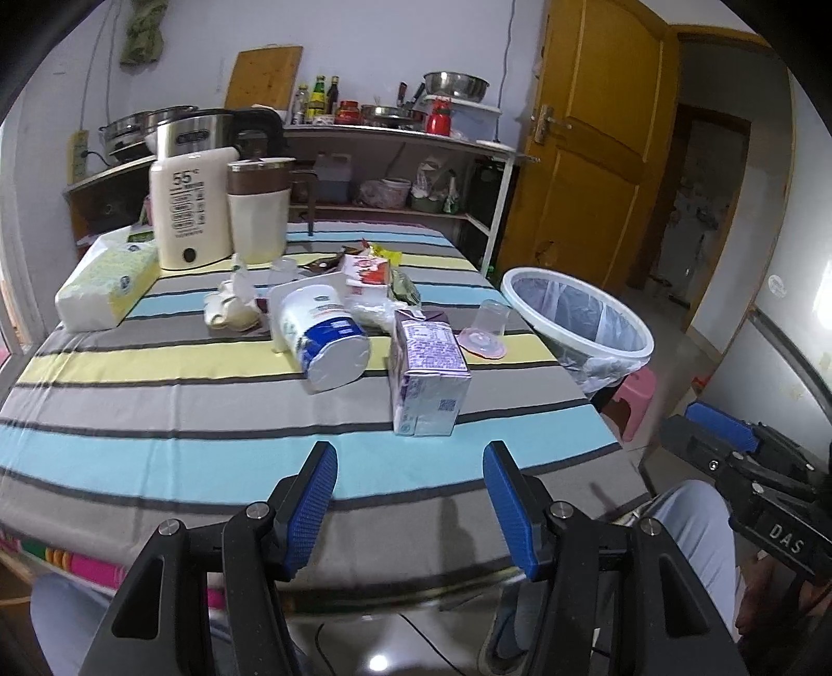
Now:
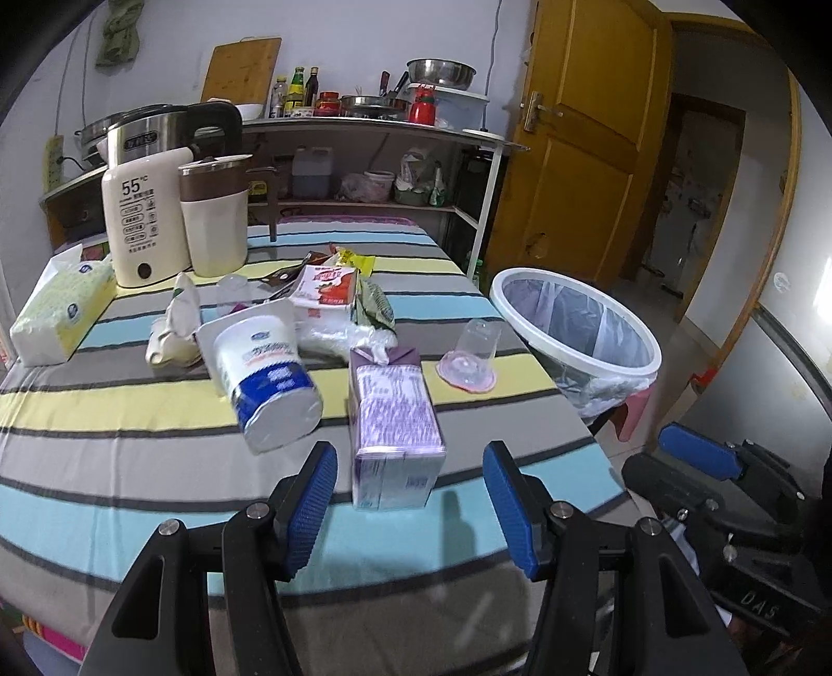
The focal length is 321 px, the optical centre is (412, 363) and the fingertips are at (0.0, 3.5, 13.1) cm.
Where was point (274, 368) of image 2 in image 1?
[336, 320]
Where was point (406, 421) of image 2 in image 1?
[441, 354]
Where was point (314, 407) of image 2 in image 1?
[364, 354]
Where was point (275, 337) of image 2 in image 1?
[334, 300]
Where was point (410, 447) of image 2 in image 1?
[444, 370]
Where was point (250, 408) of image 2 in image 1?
[316, 348]
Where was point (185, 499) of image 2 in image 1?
[245, 429]
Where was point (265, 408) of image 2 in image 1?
[328, 349]
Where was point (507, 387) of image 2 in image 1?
[515, 357]
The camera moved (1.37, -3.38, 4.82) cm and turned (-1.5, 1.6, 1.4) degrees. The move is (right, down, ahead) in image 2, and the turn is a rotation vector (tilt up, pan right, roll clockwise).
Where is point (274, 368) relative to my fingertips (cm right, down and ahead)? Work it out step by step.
In image 1: (336, 320)
Lens distortion: small
With the camera's turn undone = (336, 320) rotated by (1.5, -1.6, -1.4) degrees = (325, 313)
Disparity in y = 313 - 368 = -55 px
Pixels from centre = 313 - 363 = -50 px
Depth = (focal length · move down - pixels from centre · move ahead) / disparity = (321 · (-3.38) - (-50) · 4.82) / (-55) = (-1084.98 - (-241)) / (-55) = -843.98 / (-55) = 15.3 cm
Right of the camera ≈ -7.0 cm
Down from the camera ≈ 0.3 cm
From the fingertips = (right, down, depth) - fingertips = (-7.0, 0.3, 15.3) - (0.0, 3.5, 13.1) = (-7.0, -3.2, 2.2) cm
Would the fingertips close on that exact spot? no
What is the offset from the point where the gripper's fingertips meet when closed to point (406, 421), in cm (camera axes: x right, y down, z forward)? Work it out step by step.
In image 1: (441, 354)
Lens distortion: small
With the camera's turn undone = (441, 354) rotated by (1.5, -1.6, -1.4) degrees = (432, 345)
Disparity in y = 345 - 421 = -76 px
Pixels from centre = 345 - 363 = -18 px
Depth = (focal length · move down - pixels from centre · move ahead) / disparity = (321 · (-3.38) - (-18) · 4.82) / (-76) = (-1084.98 - (-86.76)) / (-76) = -998.22 / (-76) = 13.1 cm
Right of the camera = (x - centre x) · depth / focal length = (406 - 412) · 13.1 / 321 = -0.2 cm
Down from the camera = (y - centre y) · depth / focal length = (421 - 363) · 13.1 / 321 = 2.4 cm
From the fingertips = (right, down, depth) - fingertips = (-0.2, 2.4, 13.1) - (0.0, 3.5, 13.1) = (-0.2, -1.1, 0.0) cm
Would the fingertips close on that exact spot? maybe
